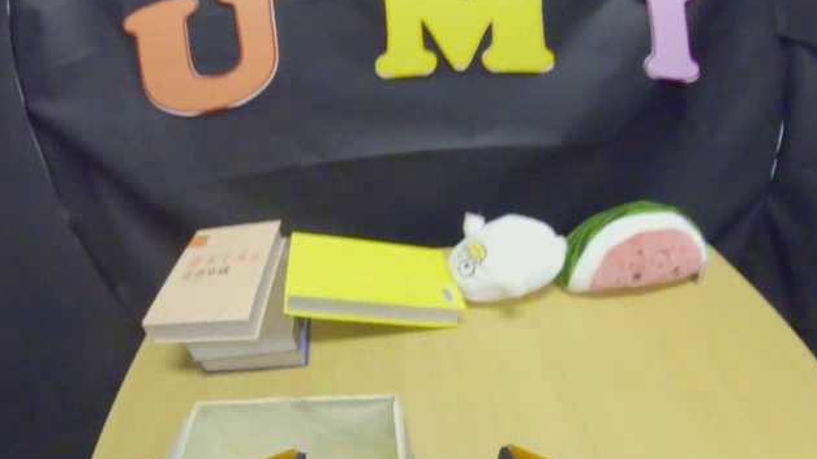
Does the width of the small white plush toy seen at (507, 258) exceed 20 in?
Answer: Nope.
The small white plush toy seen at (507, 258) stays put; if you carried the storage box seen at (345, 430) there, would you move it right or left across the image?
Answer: right
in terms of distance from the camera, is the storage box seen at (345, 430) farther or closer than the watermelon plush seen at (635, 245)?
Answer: closer
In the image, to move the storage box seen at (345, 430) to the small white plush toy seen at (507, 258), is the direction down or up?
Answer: up
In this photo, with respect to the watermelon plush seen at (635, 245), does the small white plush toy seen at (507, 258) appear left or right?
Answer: left
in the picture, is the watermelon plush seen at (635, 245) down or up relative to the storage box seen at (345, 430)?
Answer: up
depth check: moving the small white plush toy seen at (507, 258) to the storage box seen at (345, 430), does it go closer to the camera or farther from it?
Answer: closer
